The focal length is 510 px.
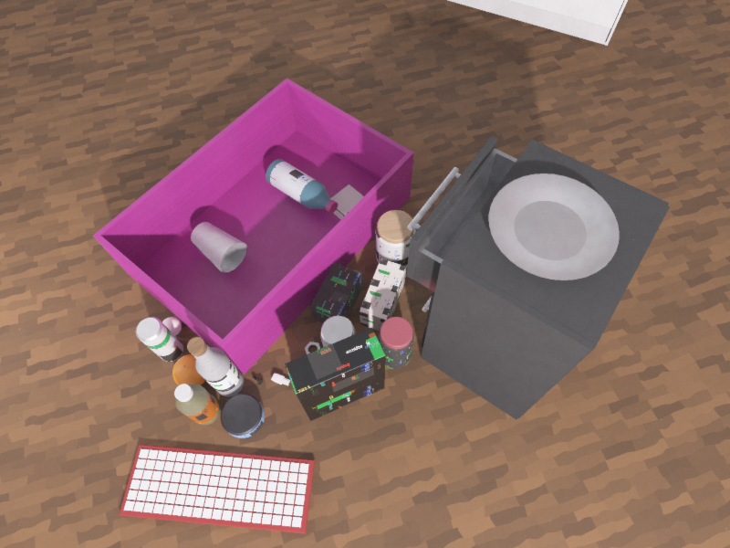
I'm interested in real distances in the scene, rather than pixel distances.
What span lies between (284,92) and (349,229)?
17.32 inches

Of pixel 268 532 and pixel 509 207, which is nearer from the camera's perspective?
pixel 509 207

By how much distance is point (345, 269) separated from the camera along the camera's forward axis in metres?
1.134

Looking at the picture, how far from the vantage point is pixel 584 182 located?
0.803 metres

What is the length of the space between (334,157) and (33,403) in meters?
0.908

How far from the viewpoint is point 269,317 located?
104.2cm

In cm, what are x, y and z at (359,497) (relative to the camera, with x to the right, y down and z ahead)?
(-1.1, 43.0, 98.0)

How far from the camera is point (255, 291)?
1.193 metres

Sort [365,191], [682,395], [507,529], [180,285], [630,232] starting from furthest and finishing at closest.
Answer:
[365,191] > [180,285] > [682,395] > [507,529] > [630,232]

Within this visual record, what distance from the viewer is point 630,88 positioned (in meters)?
1.477

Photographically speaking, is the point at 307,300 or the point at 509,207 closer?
the point at 509,207

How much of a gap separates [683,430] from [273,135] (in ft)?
3.831

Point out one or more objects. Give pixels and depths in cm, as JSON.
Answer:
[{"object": "can", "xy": [160, 339], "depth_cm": 102.1}, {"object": "bottle", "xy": [197, 404], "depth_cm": 96.1}, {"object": "jar", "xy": [393, 237], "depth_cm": 109.5}]

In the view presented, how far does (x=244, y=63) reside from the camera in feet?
5.151

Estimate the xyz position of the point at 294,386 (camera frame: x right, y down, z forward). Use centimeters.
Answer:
(-12.1, 19.3, 87.0)

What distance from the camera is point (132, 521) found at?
971 millimetres

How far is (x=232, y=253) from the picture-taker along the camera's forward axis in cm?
123.2

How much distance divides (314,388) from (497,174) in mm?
502
